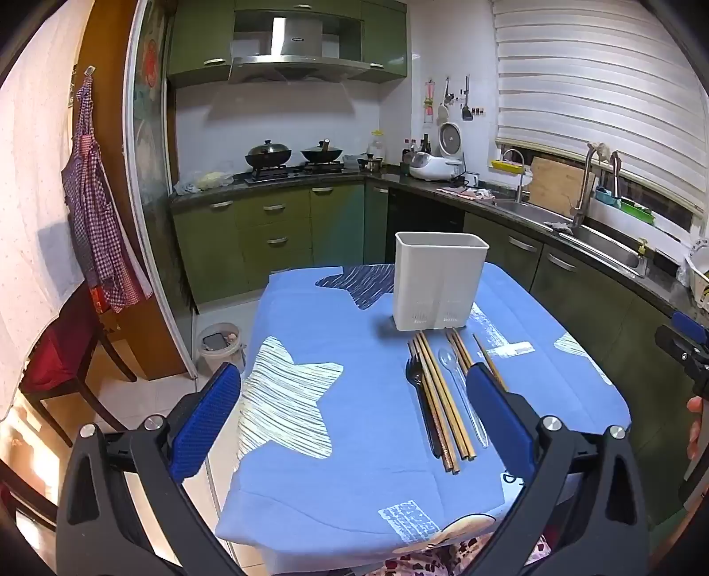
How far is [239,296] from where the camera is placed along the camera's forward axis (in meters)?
1.78

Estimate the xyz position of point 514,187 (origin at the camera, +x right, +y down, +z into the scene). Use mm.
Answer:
(959, -607, 1322)

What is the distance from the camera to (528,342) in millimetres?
420

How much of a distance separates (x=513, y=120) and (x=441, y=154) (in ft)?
2.00

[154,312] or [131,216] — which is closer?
[131,216]

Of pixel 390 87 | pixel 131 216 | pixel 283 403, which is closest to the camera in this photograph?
pixel 283 403

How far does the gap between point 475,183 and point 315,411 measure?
64.27 inches

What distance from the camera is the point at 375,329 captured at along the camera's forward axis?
0.47m

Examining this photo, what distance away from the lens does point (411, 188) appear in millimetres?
1369

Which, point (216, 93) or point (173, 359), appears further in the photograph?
point (216, 93)

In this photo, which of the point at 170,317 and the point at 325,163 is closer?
the point at 170,317

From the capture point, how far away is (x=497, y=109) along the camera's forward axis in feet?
4.19

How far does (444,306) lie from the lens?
43.7cm

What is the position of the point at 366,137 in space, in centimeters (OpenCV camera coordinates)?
(12.4, -136.3, 216.9)

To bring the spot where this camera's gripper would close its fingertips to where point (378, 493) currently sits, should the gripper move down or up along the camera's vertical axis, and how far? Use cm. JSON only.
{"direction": "down", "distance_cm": 17.6}

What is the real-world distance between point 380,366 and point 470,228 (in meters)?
0.94

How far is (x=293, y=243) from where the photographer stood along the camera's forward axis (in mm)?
1775

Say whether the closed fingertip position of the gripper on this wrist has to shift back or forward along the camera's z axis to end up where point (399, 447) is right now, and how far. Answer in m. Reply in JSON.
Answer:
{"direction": "forward", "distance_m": 0.144}

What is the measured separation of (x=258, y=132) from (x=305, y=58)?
2.334 feet

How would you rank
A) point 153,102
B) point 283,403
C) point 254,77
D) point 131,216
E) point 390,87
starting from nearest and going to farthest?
point 283,403, point 131,216, point 153,102, point 254,77, point 390,87

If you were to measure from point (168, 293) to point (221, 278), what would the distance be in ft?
1.84

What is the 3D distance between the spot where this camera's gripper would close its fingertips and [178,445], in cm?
8.9

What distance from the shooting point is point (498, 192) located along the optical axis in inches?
53.58

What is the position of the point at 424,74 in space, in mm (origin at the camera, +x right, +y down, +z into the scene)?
(570, -1696, 1595)

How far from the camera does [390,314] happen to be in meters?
0.50

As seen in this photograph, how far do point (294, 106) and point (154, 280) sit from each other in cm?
169.6

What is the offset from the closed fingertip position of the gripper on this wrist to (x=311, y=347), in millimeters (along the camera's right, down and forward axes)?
(-65, 57, 297)
